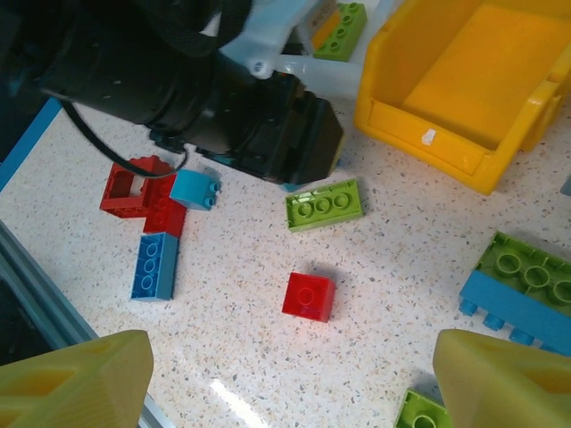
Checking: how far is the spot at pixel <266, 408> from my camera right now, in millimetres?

Around 265 mm

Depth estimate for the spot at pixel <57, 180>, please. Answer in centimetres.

Around 48.4 cm

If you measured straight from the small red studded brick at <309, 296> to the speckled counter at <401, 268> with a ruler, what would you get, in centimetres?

Around 7.3 cm

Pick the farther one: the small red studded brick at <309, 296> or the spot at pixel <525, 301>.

The small red studded brick at <309, 296>

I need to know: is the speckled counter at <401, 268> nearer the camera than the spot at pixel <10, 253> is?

Yes

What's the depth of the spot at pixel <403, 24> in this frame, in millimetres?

Around 252 mm

